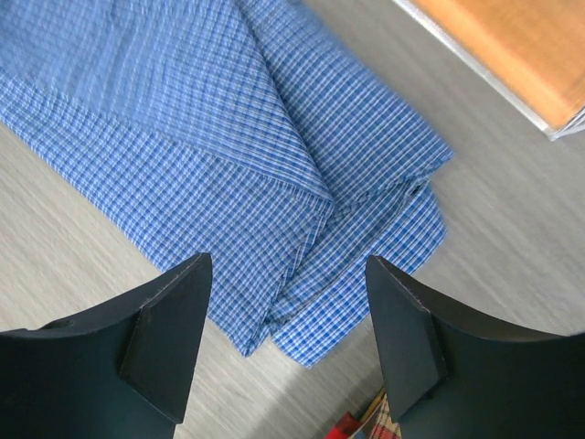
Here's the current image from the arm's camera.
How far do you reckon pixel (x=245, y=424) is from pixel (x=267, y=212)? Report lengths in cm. Approximately 19.7 cm
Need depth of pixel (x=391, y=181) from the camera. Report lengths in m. Approximately 0.283 m
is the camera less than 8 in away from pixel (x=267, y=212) No
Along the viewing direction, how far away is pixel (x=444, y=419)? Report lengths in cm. Approximately 7.7 cm
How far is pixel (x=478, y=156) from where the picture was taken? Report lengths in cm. Approximately 30.0 cm
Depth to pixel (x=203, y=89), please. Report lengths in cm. Approximately 28.8 cm
